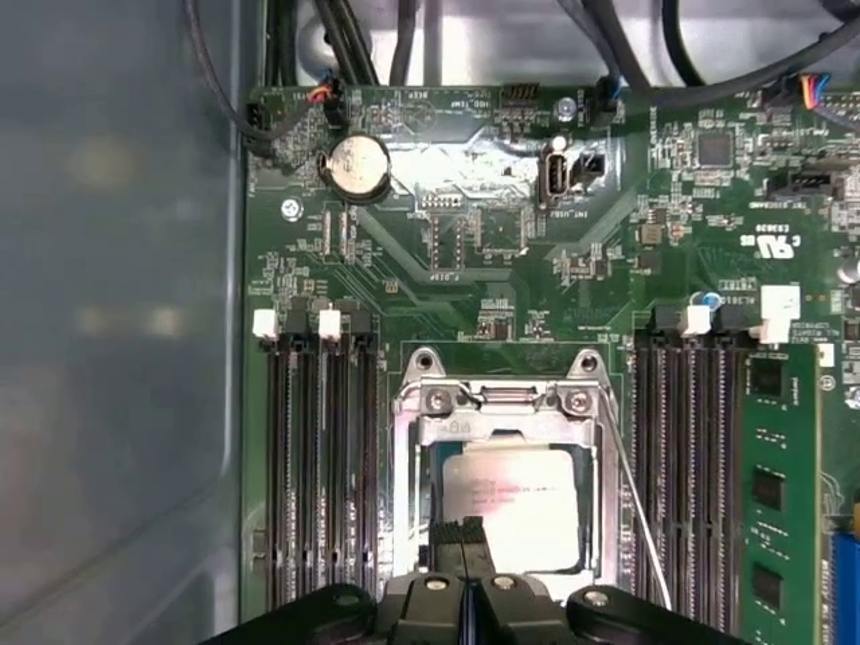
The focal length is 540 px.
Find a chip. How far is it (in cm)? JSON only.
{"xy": [715, 144], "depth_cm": 18.3}
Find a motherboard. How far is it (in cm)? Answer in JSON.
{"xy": [554, 316], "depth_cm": 18.2}
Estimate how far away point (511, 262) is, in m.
0.183
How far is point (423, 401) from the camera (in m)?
0.177
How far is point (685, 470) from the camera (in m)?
0.176
